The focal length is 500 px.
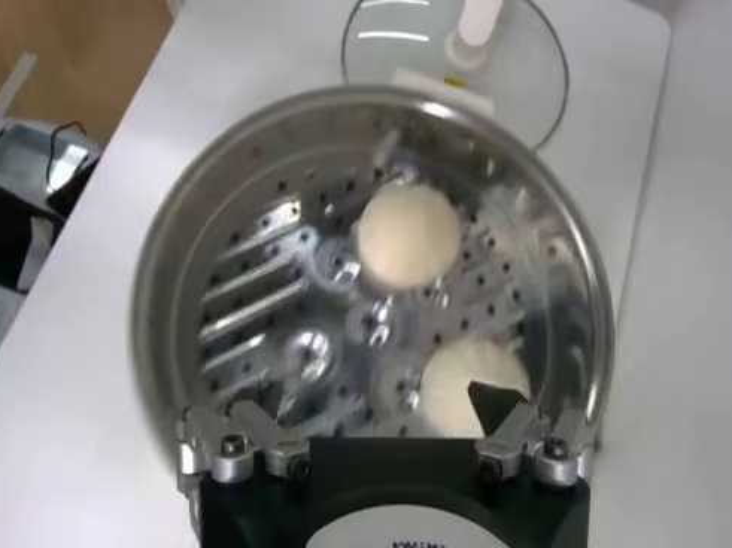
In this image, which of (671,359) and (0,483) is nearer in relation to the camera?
(0,483)

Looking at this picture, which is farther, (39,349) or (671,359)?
(671,359)

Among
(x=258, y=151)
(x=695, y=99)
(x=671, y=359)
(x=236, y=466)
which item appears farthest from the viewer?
(x=695, y=99)

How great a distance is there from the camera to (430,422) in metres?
0.355

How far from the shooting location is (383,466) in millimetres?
151

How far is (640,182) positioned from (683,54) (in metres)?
0.210

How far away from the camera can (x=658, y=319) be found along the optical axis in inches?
21.75

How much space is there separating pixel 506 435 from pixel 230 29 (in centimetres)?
58.6

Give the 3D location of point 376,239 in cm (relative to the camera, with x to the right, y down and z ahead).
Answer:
(0.7, -2.6, 36.2)

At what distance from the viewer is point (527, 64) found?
623mm

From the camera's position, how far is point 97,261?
49.6 cm

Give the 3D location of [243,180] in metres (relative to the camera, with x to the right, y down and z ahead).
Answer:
(-0.093, -0.070, 0.372)

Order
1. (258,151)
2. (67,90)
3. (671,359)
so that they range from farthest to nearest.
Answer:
(67,90) → (671,359) → (258,151)

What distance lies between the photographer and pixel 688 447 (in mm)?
519

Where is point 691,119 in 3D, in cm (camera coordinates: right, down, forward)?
(40.9, -19.4, 63.0)

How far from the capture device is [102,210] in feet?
1.678

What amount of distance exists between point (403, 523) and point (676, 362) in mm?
532

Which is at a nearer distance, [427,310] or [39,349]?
[427,310]

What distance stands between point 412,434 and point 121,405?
0.288m

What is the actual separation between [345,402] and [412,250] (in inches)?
4.71

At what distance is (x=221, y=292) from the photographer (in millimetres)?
358

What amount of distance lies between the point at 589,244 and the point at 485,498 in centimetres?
23.3

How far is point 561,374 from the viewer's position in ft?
1.154
